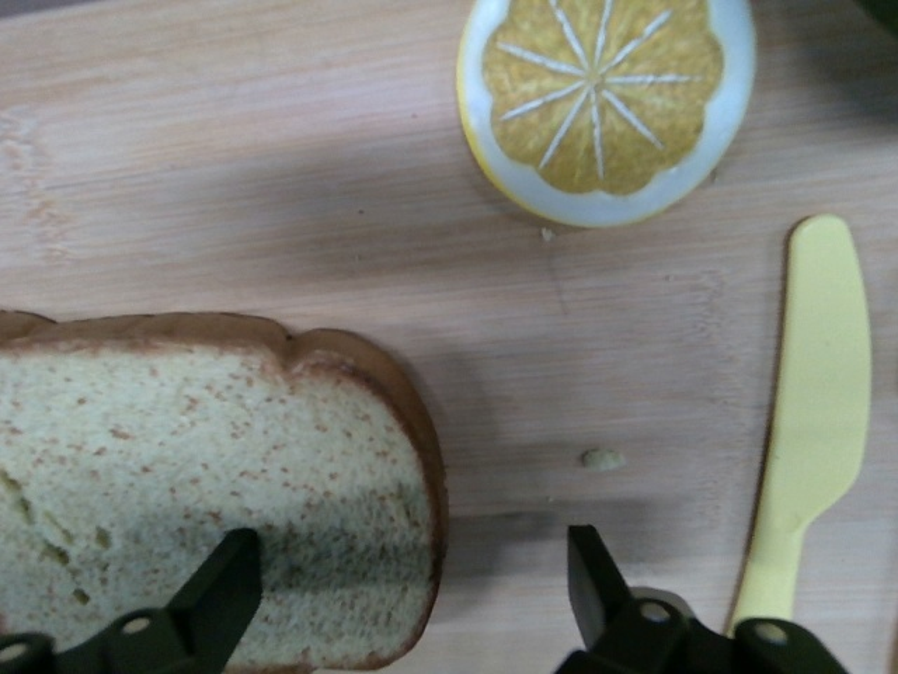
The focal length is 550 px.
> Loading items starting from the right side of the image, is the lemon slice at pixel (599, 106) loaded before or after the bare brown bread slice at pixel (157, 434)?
before
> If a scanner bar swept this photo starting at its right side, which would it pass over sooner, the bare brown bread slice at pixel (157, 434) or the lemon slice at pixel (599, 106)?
the lemon slice
